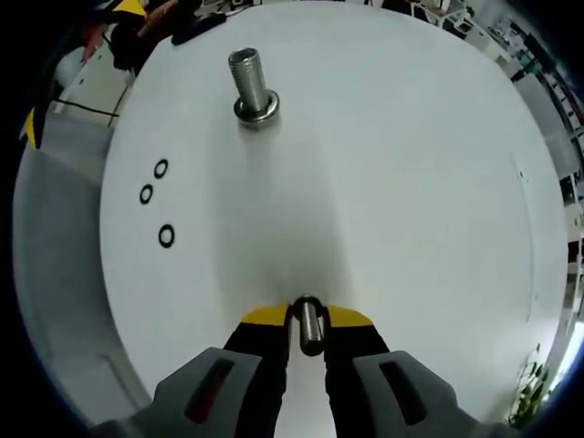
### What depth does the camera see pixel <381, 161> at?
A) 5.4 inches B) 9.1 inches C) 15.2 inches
A

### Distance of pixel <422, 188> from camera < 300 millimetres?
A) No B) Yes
B

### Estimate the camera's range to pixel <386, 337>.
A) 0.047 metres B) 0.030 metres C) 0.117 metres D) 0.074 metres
C

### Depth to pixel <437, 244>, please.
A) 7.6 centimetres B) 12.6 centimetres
B

